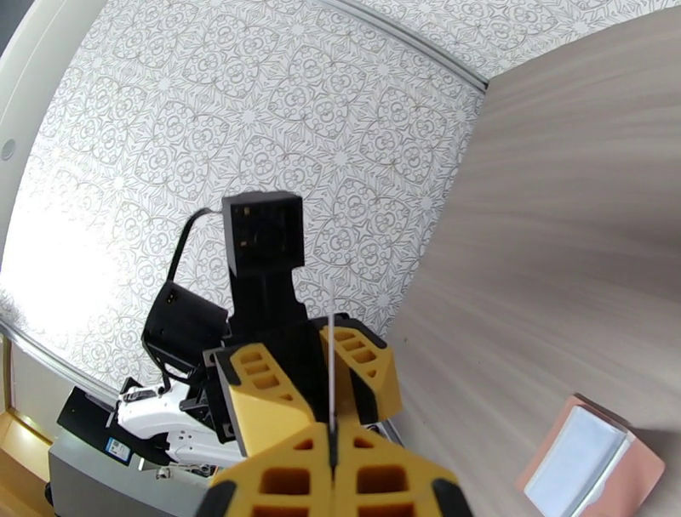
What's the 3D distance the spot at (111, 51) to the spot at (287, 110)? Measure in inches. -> 18.5
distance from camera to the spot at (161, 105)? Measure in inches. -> 24.6
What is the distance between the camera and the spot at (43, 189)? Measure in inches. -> 23.0
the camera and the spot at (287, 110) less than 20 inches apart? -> No.
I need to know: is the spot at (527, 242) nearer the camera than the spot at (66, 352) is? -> Yes.
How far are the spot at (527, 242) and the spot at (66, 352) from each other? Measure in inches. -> 37.8
